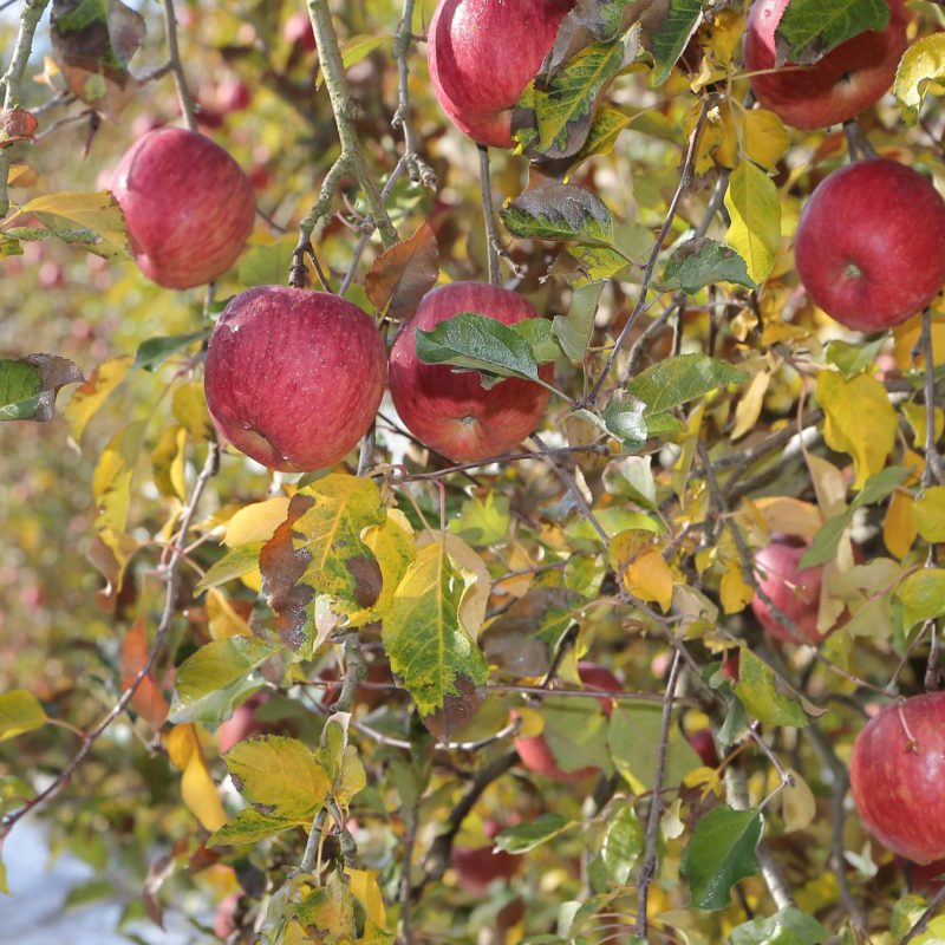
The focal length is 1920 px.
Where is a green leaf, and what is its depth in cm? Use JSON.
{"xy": [432, 630], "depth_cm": 77.4}
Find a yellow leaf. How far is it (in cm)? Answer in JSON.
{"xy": [858, 421], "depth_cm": 95.8}
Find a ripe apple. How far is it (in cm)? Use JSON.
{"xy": [293, 376], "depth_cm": 79.4}
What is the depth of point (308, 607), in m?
0.77
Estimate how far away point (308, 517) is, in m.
0.76
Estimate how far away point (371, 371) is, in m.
0.81
